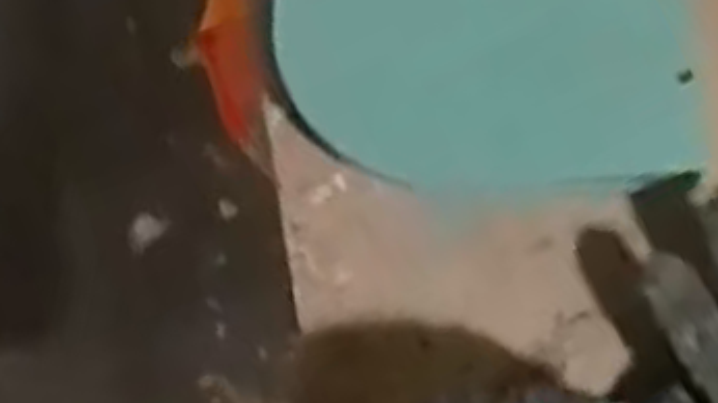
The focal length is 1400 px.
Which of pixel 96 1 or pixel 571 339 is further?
pixel 96 1

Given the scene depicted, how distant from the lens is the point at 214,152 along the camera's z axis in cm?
154.3

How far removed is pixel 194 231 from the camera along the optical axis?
150.3cm

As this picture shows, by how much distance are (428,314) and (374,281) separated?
2.8 cm

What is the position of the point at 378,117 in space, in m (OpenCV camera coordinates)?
(0.009, -0.037, 0.612)

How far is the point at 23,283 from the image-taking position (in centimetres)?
147.7

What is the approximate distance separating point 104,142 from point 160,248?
13.3cm

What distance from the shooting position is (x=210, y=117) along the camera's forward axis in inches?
61.27

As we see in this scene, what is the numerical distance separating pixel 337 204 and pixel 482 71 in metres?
0.085

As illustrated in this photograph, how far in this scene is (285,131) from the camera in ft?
2.016

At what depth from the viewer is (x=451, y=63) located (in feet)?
2.006

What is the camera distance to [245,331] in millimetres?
1502

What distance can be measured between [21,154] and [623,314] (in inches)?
41.10

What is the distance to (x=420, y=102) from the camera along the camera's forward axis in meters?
0.610

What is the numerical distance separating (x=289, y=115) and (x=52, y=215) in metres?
0.927

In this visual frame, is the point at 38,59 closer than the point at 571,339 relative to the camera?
No

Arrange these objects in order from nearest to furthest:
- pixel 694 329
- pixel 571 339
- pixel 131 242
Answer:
pixel 694 329 → pixel 571 339 → pixel 131 242

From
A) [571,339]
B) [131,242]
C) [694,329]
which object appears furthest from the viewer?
[131,242]

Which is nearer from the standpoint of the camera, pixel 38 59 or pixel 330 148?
pixel 330 148

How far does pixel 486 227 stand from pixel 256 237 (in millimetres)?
923

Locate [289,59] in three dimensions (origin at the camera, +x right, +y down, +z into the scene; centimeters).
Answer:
(-3.0, -6.1, 60.8)

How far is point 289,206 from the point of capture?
605mm

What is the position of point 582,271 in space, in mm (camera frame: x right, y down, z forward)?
(95, 30, 590)
